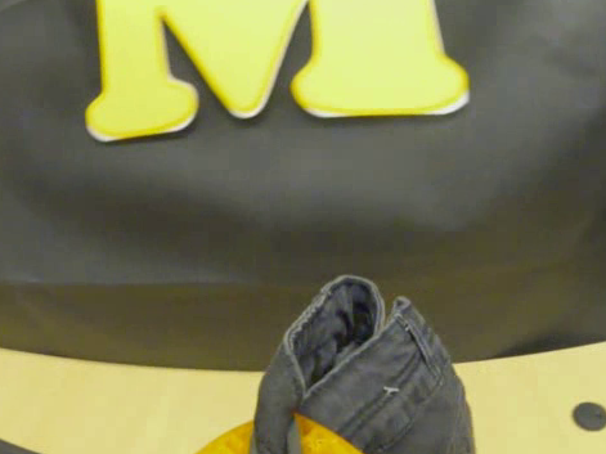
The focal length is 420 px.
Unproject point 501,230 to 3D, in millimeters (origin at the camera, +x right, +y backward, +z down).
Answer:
(201, -386, 2)

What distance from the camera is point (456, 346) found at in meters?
0.483

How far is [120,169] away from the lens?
1.225ft

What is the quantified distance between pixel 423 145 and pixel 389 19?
0.433ft

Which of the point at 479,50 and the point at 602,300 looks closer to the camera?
the point at 479,50

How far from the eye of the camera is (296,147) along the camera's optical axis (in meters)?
0.359

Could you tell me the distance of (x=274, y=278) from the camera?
419mm

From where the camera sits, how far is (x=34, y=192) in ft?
1.246

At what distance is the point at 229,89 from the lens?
34.3 centimetres

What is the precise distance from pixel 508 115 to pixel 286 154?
21.1 cm

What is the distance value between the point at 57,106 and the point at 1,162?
0.105 meters

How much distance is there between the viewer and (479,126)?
342 millimetres

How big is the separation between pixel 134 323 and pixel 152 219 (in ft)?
0.559

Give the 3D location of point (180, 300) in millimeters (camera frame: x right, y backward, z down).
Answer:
(-136, -440, 92)

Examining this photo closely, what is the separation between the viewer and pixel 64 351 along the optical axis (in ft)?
1.686

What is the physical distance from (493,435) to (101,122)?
55.7cm

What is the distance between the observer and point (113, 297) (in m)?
0.438

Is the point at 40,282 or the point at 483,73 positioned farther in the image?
the point at 40,282

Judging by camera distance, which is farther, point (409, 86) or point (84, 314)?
point (84, 314)

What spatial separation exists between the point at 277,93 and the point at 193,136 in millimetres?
88

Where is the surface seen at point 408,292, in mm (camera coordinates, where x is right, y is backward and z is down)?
(113, -426, 78)
